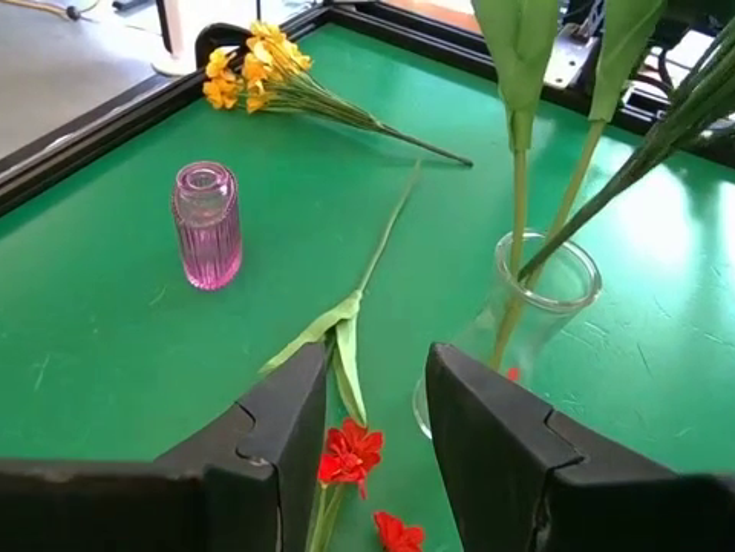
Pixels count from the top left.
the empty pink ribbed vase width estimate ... 0.044 metres
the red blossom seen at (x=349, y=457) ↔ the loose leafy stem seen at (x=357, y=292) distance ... 0.141 metres
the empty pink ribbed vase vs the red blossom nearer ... The red blossom
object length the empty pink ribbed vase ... 0.095 metres
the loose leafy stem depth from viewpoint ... 0.386 metres
